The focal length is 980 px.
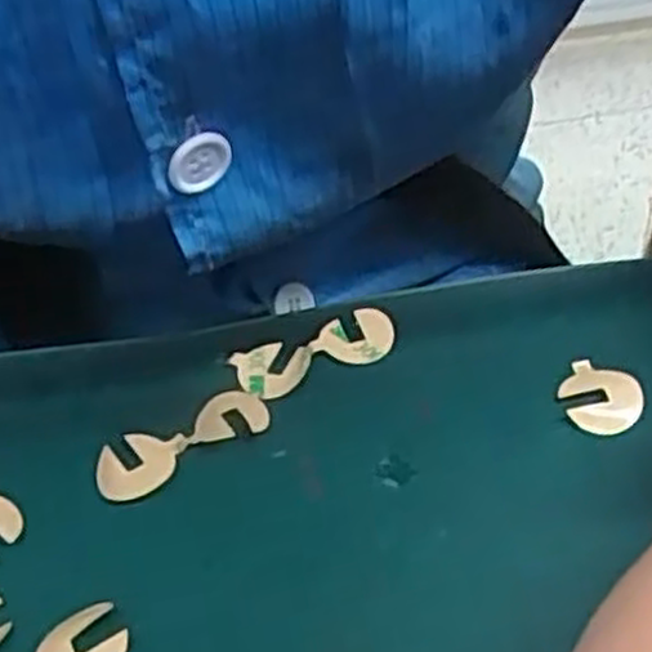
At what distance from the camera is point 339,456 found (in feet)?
0.694

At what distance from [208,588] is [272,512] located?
0.070ft

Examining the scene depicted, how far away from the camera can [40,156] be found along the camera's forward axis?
28.3cm

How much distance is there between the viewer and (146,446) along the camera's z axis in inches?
8.49

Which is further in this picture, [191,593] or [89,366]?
[89,366]

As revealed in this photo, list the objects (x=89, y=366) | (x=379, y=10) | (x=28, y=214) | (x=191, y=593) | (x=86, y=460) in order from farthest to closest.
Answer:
(x=28, y=214) → (x=379, y=10) → (x=89, y=366) → (x=86, y=460) → (x=191, y=593)

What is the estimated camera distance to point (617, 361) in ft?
0.719

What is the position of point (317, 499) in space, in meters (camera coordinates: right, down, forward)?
(-0.002, 0.037, 0.205)

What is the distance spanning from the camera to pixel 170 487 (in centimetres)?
20.9

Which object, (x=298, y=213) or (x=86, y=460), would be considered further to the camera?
(x=298, y=213)

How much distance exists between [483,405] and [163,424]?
0.072 metres

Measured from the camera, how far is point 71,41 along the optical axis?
0.243 meters

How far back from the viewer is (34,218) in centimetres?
29.8

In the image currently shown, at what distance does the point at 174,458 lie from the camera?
21.4cm

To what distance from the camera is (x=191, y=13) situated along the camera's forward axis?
241mm

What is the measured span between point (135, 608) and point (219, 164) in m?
0.143

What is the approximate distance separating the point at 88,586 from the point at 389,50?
0.550ft

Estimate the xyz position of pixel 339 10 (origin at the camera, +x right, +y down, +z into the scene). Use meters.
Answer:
(0.004, -0.082, 0.255)

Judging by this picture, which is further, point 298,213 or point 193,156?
point 298,213

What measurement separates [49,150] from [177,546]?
0.135m

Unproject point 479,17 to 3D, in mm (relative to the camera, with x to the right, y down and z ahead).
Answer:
(47, -94, 296)

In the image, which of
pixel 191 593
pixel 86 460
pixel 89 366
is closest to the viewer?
pixel 191 593

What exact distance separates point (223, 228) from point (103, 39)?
0.262 feet
